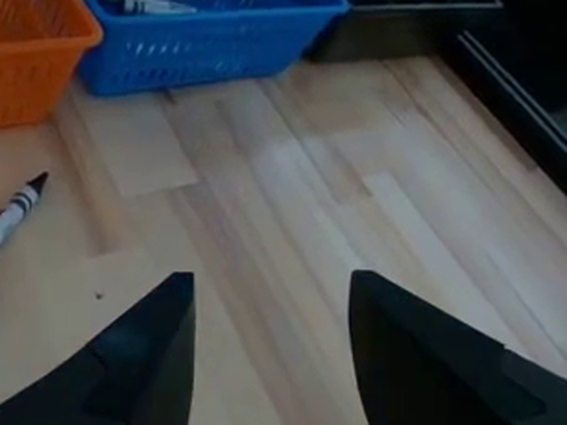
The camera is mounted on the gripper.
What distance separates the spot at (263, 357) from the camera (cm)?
The depth is 24.5 cm.

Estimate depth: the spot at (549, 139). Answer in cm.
Approximately 42.3 cm.

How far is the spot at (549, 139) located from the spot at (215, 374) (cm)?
Around 30.2 cm, point to point.

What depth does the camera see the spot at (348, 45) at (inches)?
I'd estimate 15.1 in.

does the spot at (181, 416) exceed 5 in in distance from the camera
no

